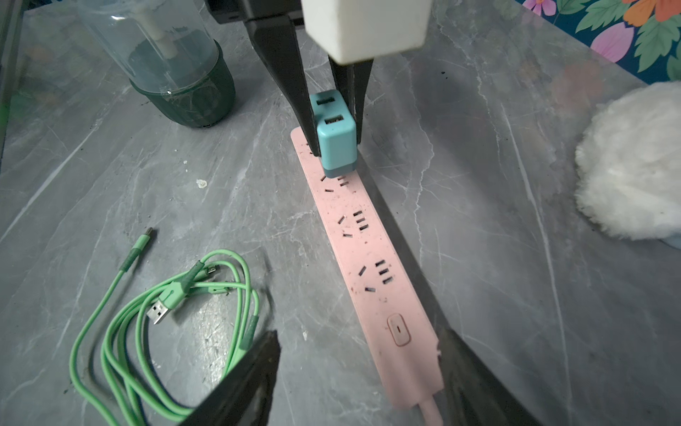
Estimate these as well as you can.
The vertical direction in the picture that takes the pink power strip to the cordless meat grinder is up.
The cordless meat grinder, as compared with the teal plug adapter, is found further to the left in the image.
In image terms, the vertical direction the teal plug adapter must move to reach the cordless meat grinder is up.
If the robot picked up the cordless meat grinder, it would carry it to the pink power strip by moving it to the right in the frame.
